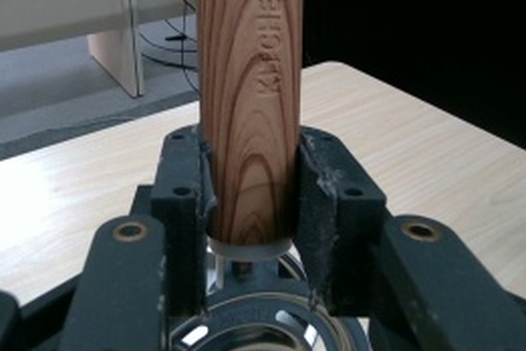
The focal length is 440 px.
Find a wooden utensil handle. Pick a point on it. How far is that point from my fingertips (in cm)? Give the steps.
Where the fingertips would meet: at (251, 160), depth ~ 11.4 cm
Wooden utensil handle: at (248, 59), depth ~ 9.3 cm
Forward = object depth - fingertip depth = 9.3 - 11.4 = -2.1 cm
Right of the fingertips ~ -0.2 cm
Down from the fingertips ~ -2.3 cm
Distance = sqrt(forward**2 + right**2 + down**2) = sqrt((-2.1)**2 + (-0.2)**2 + (-2.3)**2) = 3.1 cm
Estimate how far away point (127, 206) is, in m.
0.451
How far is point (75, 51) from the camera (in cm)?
234.6
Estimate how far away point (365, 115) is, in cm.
59.9
